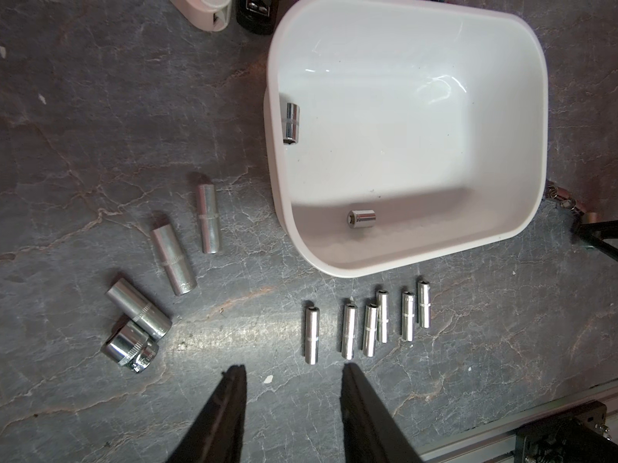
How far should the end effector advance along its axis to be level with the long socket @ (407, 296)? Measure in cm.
14.5 centimetres
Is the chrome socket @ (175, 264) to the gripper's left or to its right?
left
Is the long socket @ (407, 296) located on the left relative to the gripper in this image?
no
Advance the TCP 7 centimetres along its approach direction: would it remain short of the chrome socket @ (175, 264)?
yes
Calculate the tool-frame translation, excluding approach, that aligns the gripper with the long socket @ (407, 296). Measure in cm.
right 11.7 centimetres and down 8.8 centimetres
